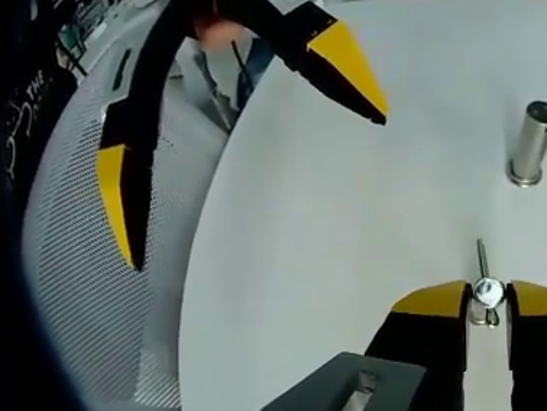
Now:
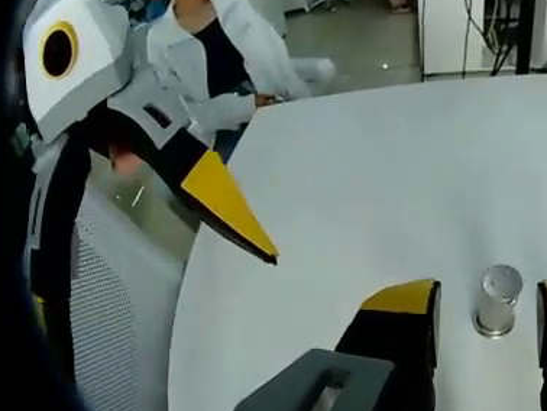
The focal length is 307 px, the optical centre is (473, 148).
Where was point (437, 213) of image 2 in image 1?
[481, 91]
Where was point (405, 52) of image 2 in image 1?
out of view
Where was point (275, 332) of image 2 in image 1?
[322, 184]
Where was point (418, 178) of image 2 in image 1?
[465, 65]
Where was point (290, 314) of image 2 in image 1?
[338, 168]
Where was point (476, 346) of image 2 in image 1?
[509, 197]
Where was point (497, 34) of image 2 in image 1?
out of view
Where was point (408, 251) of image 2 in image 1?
[454, 117]
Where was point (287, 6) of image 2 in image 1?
out of view
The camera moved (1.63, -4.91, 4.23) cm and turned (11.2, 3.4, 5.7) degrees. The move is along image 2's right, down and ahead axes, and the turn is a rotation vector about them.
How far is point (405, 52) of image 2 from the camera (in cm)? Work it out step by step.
Match in image 1: out of view, so can't triangulate
Depth: about 229.4 cm
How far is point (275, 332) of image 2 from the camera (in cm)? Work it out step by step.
Match in image 1: (322, 184)
Lens distortion: too large to triangulate
Depth: about 15.1 cm
